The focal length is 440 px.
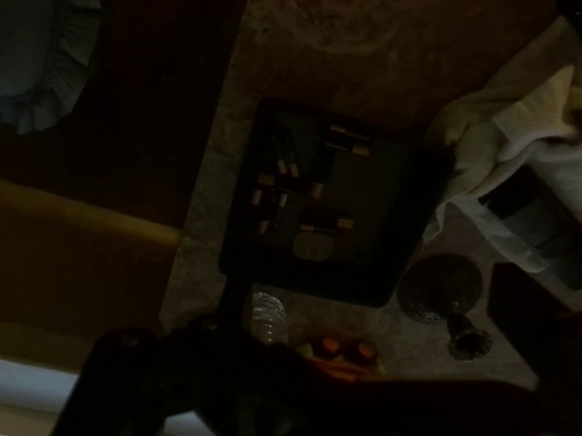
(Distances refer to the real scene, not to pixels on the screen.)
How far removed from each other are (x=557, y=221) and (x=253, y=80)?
0.306 meters

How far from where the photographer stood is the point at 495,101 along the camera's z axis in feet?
1.233

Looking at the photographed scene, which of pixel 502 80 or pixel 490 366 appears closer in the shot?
pixel 502 80

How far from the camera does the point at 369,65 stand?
386 millimetres

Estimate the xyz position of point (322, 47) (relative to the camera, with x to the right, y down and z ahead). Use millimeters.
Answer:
(27, -145, 379)

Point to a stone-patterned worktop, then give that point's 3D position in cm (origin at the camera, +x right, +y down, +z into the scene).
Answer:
(317, 66), at (2.3, -13.1, 38.5)

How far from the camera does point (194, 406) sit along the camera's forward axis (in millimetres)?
116

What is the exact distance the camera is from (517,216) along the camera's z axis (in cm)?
39.7

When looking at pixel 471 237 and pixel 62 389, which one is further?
pixel 62 389

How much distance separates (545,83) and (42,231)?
0.905 m

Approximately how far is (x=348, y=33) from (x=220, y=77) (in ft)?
1.894

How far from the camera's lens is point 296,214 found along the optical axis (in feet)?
1.454

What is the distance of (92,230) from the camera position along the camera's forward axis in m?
0.954

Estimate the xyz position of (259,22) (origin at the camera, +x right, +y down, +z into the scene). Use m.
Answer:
(-0.026, -0.162, 0.368)

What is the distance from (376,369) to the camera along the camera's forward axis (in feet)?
1.729

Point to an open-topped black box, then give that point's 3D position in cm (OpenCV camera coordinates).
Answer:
(376, 188), at (8.3, -2.9, 43.3)

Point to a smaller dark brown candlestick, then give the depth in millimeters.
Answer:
(438, 287), 479 millimeters

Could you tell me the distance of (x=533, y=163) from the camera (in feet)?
1.253

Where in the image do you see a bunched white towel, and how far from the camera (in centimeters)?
(554, 160), 36.2 centimeters

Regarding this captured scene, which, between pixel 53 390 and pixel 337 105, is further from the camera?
pixel 53 390

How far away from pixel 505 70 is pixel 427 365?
35.1 centimetres
